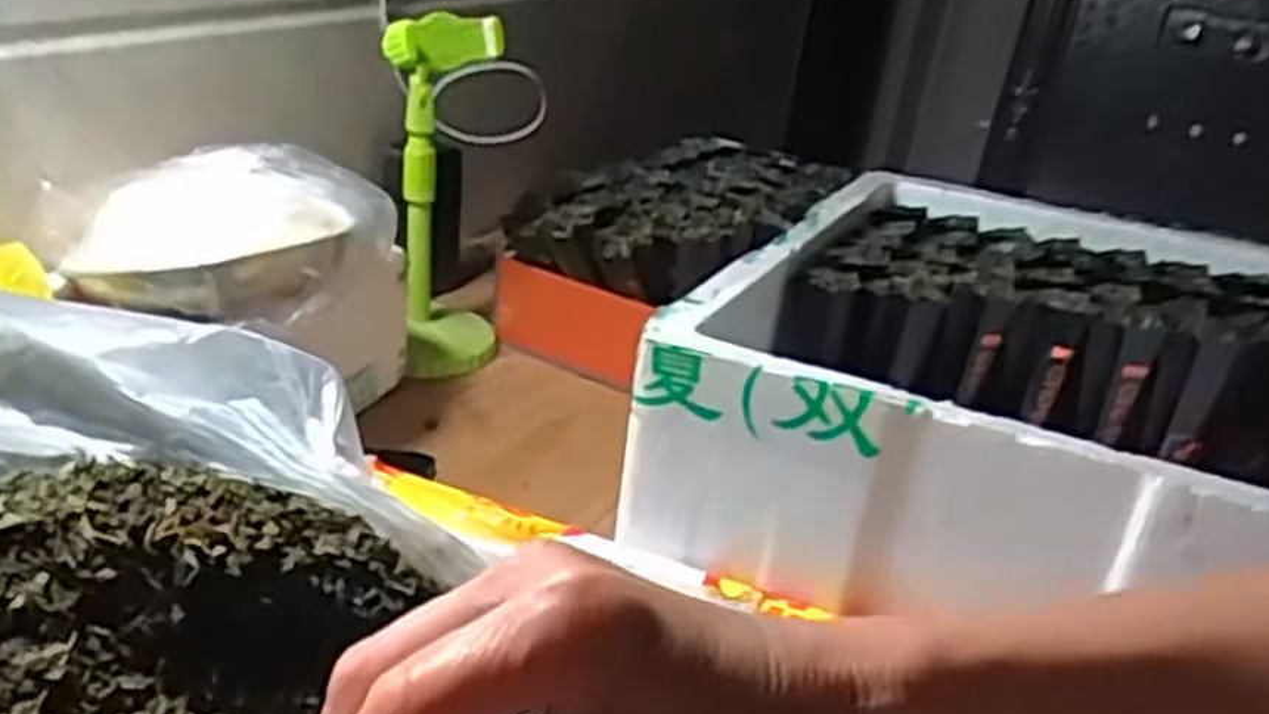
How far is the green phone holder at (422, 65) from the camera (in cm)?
84.2
